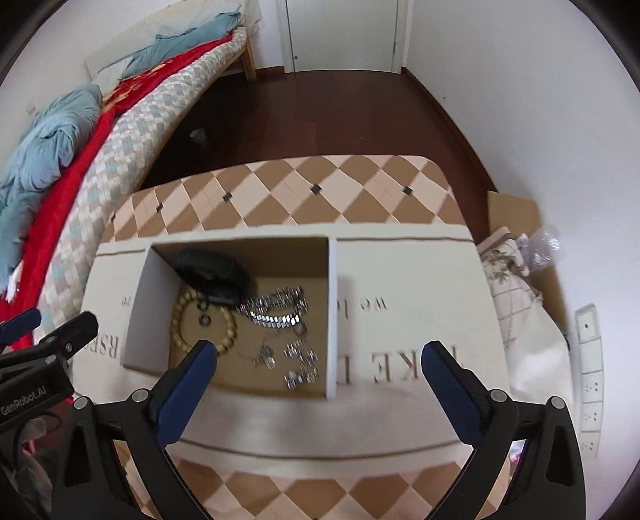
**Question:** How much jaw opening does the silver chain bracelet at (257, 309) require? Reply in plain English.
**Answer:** My estimate is 0.040 meters.

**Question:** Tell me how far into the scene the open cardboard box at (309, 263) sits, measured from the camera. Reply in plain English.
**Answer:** Close to 0.228 meters.

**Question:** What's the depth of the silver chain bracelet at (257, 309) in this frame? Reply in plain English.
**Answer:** Roughly 0.241 meters.

